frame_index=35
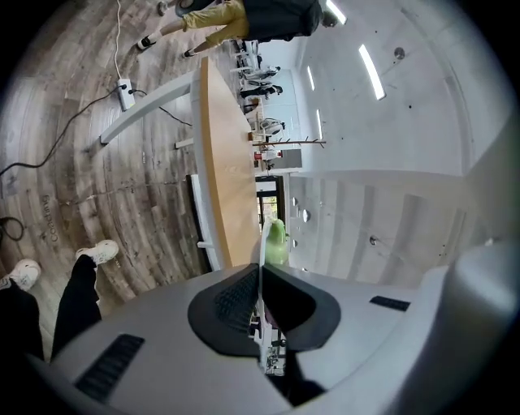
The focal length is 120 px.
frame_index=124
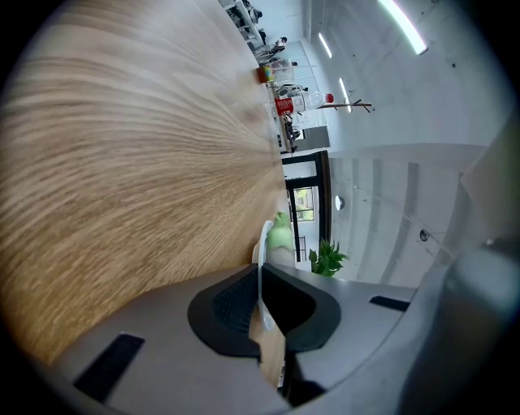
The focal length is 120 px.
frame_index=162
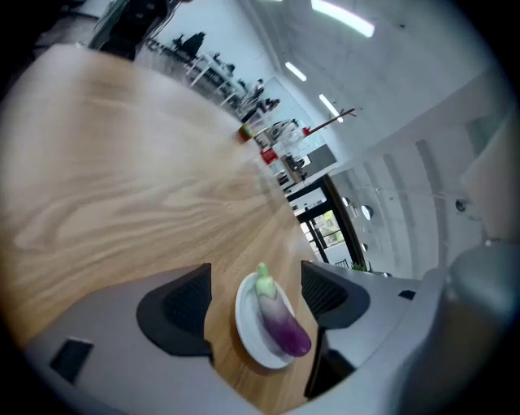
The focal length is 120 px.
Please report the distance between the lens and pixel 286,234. Pixel 286,234 lies at roughly 0.40 metres from the camera.
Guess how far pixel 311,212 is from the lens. The z-distance from the camera to pixel 311,212 is 0.73 metres.
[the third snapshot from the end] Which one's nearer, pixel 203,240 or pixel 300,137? Between pixel 203,240 and pixel 300,137, the one more in the foreground is pixel 203,240.
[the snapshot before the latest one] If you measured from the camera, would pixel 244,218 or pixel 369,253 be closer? Pixel 244,218 and pixel 369,253 differ in depth, and the closer of them is pixel 244,218.
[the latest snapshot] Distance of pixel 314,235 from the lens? Pixel 314,235 appears at a camera distance of 0.76 metres.
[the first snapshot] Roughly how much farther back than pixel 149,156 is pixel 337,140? Along the optical axis, pixel 337,140 is offset behind pixel 149,156 by 3.30 metres.
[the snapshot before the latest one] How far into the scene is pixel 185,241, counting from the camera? In camera coordinates, pixel 185,241 has a depth of 0.06 metres.
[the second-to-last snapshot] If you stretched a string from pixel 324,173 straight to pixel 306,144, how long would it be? Taking depth into account, pixel 324,173 and pixel 306,144 are 4.79 metres apart.
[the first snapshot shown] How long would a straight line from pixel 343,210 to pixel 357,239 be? The distance of pixel 343,210 from pixel 357,239 is about 1.28 metres.
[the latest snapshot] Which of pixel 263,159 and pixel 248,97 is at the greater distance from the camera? Ranking pixel 263,159 and pixel 248,97 by depth, the farther comes out as pixel 248,97.
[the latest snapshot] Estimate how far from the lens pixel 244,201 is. The distance from the camera to pixel 244,201 is 0.28 metres.
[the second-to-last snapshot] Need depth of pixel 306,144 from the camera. Looking through the camera, pixel 306,144 is about 4.53 metres away.
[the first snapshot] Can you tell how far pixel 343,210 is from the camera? From where the picture was taken, pixel 343,210 is about 4.27 metres away.
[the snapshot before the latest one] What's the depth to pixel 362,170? Along the camera's viewing axis, pixel 362,170 is 3.76 metres out.
